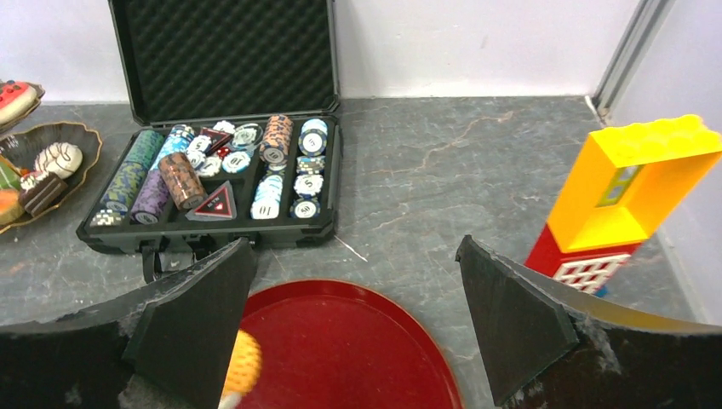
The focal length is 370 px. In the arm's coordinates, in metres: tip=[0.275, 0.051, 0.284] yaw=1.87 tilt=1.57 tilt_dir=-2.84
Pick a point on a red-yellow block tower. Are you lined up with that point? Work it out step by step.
Red-yellow block tower: pixel (630, 196)
Spot straight below the gripper: (384, 397)
Gap right in the image ≈ 0.197 m
Gap up in the image ≈ 0.098 m
Image right, in the arm's axes = (cos(yaw), sin(yaw)) = (cos(1.87), sin(1.87)) = (-0.295, 0.956)
Image up, in the arm's axes = (-sin(yaw), cos(yaw)) = (-0.956, -0.295)
Move = gap right × image right + gap up × image up = 0.197 × (-0.295, 0.956) + 0.098 × (-0.956, -0.295) = (-0.152, 0.159) m
Goal = tip + move = (0.275, 0.051) + (-0.152, 0.159) = (0.123, 0.210) m
Length of the move = √((-0.152)² + 0.159²) = 0.220 m
Lined up (within 0.02 m)? 0.220 ≥ 0.02, so no
